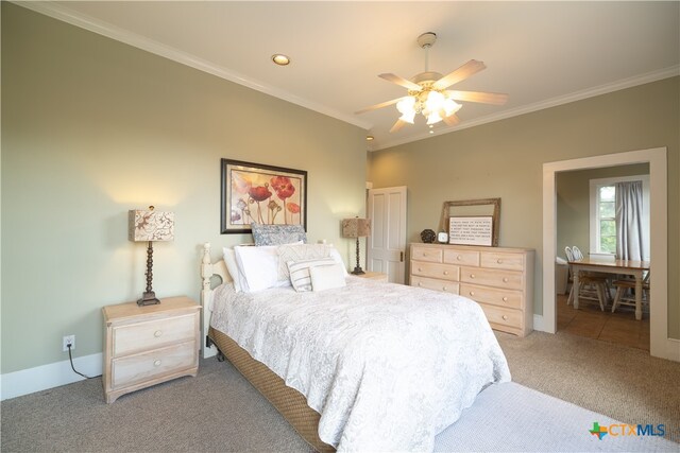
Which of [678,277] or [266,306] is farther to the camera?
[678,277]

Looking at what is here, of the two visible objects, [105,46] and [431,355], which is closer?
[431,355]

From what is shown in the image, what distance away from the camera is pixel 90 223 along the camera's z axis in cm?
226

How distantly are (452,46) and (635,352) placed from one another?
3.49 m

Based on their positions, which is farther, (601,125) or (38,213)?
(601,125)

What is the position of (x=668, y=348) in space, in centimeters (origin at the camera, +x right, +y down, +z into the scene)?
(316, 117, 277)

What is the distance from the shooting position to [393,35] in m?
2.30

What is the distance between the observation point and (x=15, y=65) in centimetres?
200

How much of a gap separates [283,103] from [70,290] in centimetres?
266

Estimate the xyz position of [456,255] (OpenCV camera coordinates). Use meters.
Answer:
(1.56, 0.38, 3.86)

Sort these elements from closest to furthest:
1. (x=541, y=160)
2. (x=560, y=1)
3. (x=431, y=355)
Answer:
(x=431, y=355), (x=560, y=1), (x=541, y=160)

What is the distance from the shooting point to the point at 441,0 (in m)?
1.95

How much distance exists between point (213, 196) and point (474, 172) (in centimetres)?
349

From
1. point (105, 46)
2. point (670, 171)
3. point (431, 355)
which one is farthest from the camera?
point (670, 171)

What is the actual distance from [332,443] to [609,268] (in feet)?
15.8

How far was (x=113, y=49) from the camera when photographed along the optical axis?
93.1 inches

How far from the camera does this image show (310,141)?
3.67m

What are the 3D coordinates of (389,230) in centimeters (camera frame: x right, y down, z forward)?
(87, 8, 510)

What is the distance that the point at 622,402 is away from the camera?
6.82 feet

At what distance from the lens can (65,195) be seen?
2164mm

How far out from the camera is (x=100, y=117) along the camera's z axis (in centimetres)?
231

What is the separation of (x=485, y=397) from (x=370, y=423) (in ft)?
4.44

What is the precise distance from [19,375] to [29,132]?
5.65 ft
